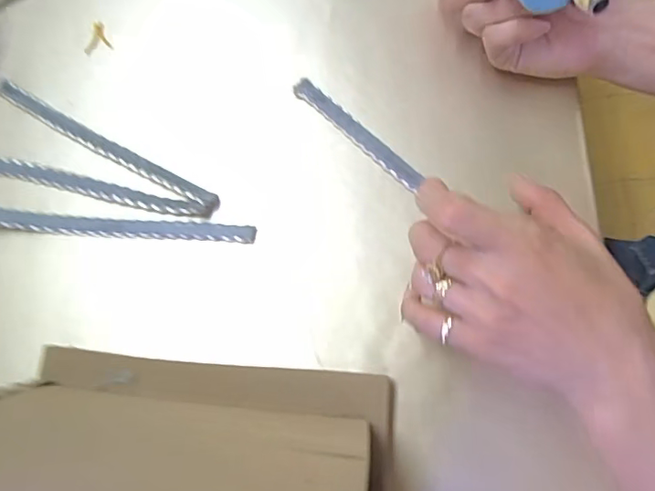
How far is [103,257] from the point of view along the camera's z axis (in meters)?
0.348

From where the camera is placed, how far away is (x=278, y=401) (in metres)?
0.300

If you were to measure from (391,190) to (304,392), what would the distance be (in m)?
0.137

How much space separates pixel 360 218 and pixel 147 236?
0.457ft

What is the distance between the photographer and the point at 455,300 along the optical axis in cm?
25.9

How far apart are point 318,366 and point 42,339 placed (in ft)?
0.579

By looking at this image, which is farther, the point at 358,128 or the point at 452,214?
the point at 358,128

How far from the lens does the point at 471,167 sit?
0.333 m

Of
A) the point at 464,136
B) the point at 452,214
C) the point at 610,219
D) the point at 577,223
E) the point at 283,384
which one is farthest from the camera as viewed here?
the point at 610,219

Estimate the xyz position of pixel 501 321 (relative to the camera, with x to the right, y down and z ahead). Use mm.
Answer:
(81, 35, 244)

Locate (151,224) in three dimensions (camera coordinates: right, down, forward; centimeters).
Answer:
(-11.4, -1.3, 34.7)

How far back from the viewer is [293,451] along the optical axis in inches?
9.48

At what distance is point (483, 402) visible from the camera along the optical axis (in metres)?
0.294

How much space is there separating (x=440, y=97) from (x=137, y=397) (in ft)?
0.872

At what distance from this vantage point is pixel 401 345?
0.312 metres

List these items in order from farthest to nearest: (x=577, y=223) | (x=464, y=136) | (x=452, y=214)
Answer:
(x=464, y=136)
(x=577, y=223)
(x=452, y=214)

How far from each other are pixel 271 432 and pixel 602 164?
1028 millimetres

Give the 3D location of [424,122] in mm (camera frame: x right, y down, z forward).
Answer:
(64, -81, 349)

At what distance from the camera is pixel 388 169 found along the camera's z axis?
34.3 cm

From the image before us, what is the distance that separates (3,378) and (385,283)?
9.58 inches

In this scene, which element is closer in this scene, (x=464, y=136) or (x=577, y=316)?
(x=577, y=316)

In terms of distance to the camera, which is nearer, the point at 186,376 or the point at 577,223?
the point at 577,223

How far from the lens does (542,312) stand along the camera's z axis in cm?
23.8
